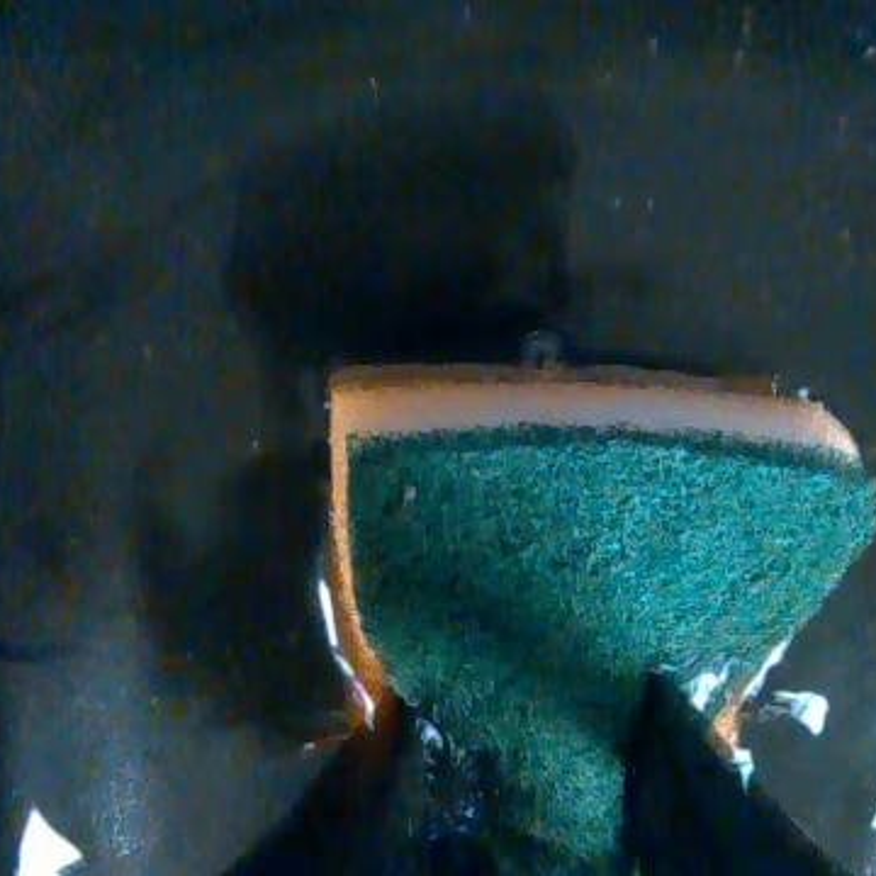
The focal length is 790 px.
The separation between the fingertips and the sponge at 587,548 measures 29mm.
